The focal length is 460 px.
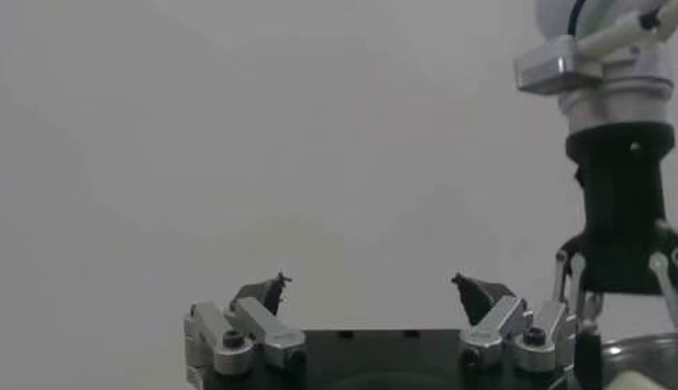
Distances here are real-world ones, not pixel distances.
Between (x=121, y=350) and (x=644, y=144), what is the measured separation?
1.989ft

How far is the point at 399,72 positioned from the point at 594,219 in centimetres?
38.4

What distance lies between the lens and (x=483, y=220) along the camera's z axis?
63.3 centimetres

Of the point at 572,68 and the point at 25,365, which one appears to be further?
the point at 25,365

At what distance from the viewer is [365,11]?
0.622 m

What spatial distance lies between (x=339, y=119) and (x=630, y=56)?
38.5cm

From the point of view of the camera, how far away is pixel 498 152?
0.646 metres

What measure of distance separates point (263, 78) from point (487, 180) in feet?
1.119

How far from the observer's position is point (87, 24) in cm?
57.7

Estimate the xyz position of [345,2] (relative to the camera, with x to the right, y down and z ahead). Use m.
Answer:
(0.009, -0.265, 0.615)

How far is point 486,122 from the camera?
64.9 centimetres

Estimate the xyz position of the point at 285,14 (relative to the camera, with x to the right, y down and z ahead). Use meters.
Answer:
(-0.071, -0.242, 0.603)

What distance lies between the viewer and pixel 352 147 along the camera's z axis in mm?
621

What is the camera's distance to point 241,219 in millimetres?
605

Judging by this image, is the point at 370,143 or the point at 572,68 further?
the point at 370,143

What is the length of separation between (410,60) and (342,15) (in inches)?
4.43

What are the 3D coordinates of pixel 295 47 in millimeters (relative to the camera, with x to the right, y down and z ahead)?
(-59, -198, 607)

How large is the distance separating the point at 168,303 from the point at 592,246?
49.7 cm

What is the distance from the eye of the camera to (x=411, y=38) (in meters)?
0.636

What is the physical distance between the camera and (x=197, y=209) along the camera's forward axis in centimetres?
60.0

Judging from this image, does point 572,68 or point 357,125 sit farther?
point 357,125
